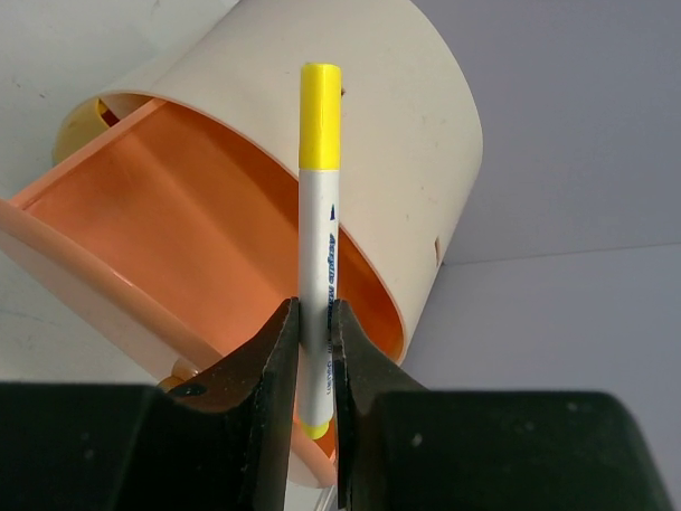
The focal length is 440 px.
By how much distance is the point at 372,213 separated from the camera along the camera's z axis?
201mm

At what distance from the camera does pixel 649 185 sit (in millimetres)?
459

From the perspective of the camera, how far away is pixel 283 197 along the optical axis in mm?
256

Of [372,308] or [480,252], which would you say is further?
[480,252]

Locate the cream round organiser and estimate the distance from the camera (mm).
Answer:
(390, 109), 225 mm

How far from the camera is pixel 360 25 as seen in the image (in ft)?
0.77

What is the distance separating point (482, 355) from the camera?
555 millimetres

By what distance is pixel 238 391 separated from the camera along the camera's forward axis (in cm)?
7.1

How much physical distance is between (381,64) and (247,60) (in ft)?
0.23

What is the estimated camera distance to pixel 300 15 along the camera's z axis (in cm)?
22.9

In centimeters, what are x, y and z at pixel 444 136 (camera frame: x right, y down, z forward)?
(6.1, -7.0, 25.9)

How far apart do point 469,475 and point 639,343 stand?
523 mm

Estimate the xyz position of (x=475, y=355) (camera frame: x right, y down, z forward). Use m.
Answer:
(0.173, 0.127, 0.560)

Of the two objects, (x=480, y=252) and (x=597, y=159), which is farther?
(x=480, y=252)

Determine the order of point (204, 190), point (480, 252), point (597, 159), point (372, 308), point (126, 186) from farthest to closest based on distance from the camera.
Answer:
point (480, 252)
point (597, 159)
point (372, 308)
point (204, 190)
point (126, 186)

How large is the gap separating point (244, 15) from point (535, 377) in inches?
18.23

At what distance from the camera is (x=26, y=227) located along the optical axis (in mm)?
139

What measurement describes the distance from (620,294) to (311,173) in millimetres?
497

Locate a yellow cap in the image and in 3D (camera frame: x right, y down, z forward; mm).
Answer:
[320, 119], at (-6, -40, 127)
